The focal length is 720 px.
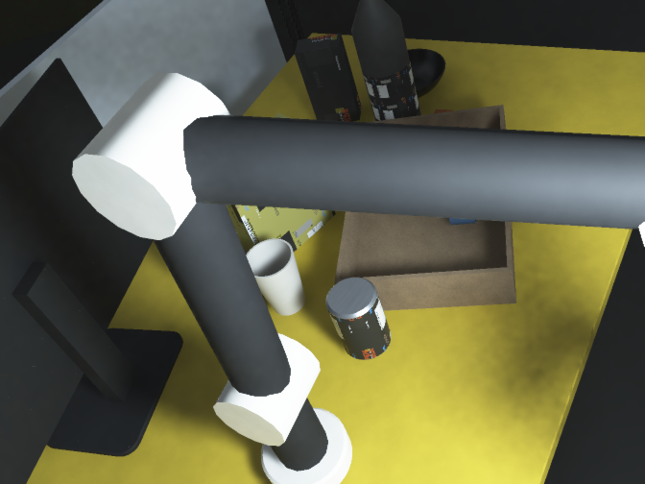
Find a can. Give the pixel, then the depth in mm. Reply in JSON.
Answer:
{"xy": [359, 318], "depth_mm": 983}

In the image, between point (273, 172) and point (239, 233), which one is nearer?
point (273, 172)

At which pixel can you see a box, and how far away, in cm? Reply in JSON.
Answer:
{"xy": [328, 78], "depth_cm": 139.1}

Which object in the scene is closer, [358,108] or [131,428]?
[131,428]

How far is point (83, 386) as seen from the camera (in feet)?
3.795

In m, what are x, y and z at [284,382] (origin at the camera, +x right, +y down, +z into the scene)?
(-0.042, 0.157, 0.804)

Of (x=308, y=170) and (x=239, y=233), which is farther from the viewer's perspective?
(x=239, y=233)

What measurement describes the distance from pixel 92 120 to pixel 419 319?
577 mm

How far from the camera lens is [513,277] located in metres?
1.011

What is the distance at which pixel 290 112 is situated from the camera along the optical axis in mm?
1542

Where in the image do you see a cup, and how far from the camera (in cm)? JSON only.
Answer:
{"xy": [281, 283], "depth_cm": 109.1}

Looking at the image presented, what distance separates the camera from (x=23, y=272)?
95.5 cm

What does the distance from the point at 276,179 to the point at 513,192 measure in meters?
0.174

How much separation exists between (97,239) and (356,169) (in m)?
0.678

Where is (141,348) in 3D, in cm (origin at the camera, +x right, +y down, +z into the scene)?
(-29.6, 17.4, 118.0)

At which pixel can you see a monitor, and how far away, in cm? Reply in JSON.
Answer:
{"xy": [23, 310], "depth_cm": 95.5}

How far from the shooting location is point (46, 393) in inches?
39.19

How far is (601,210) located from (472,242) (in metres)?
0.635

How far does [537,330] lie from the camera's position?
1012 mm

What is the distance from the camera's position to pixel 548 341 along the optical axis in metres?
0.996

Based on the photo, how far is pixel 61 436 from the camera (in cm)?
110.0
